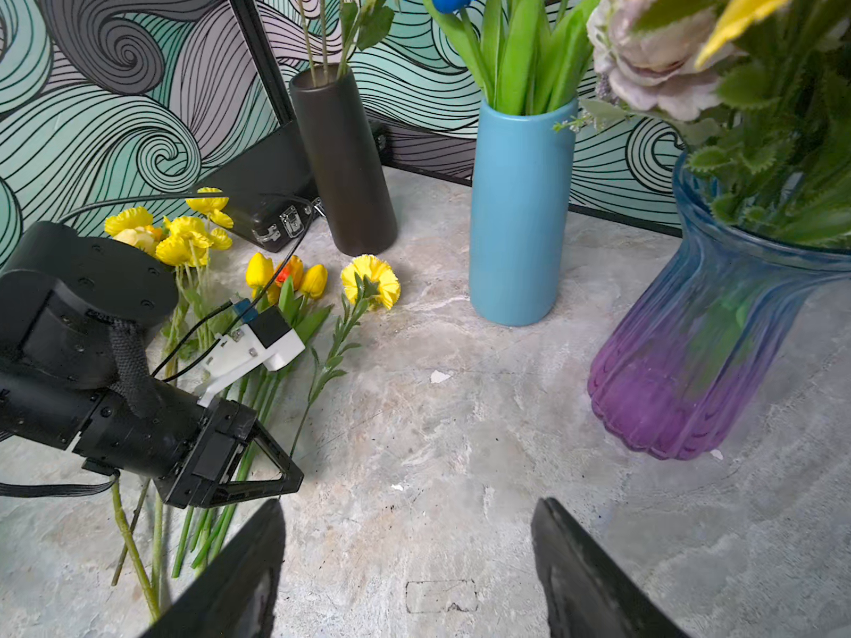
Reaching the blue vase @ 523,153 means the fingers travel eighty-nine millimetres right, sixty-nine millimetres up and two hundred thirty-five millimetres forward.
Compared with the jaws, the purple vase @ 686,355 is off to the right.
Measured along the approach axis, the fingertips are short of the small yellow tulip @ 314,282 by three hundred eighty millimetres.
To reach the small yellow tulip @ 314,282, the hand has to go left.
Counting only the direction the gripper points, the purple vase @ 686,355 is ahead of the jaw tips by one hundred thirty-eight millimetres.
